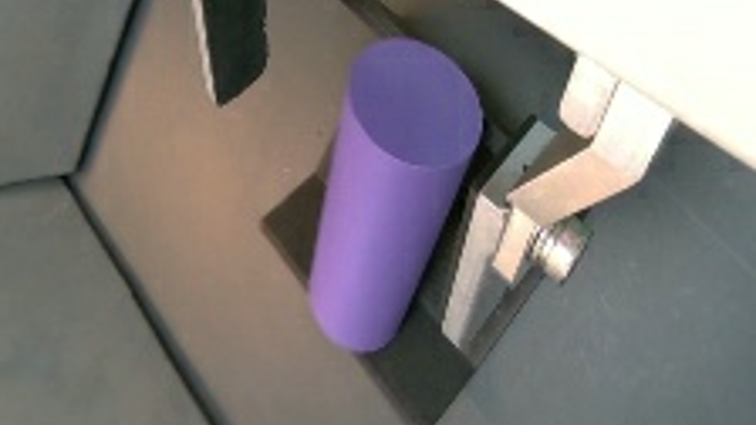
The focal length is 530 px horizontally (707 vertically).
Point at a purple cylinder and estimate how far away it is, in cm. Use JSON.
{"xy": [413, 123], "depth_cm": 18.2}
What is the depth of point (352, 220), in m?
0.202
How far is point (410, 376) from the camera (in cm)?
25.7
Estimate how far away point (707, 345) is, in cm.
21.8
